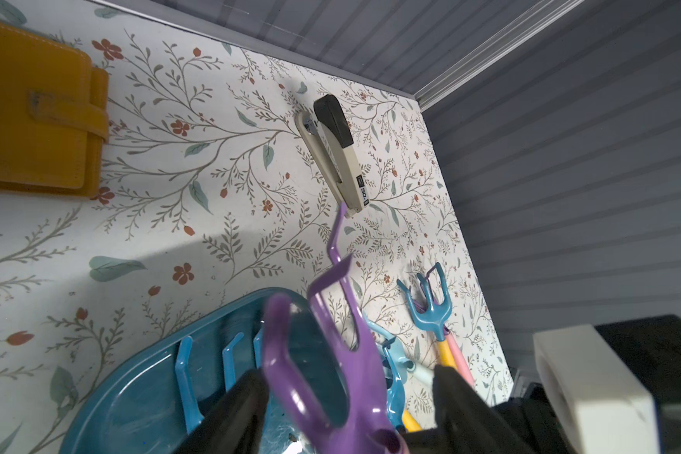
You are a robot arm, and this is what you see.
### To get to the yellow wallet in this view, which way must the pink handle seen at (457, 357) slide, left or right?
left

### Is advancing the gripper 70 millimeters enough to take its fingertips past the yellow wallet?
No

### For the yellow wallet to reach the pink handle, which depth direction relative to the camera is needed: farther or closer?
farther

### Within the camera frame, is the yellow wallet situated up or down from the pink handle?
up

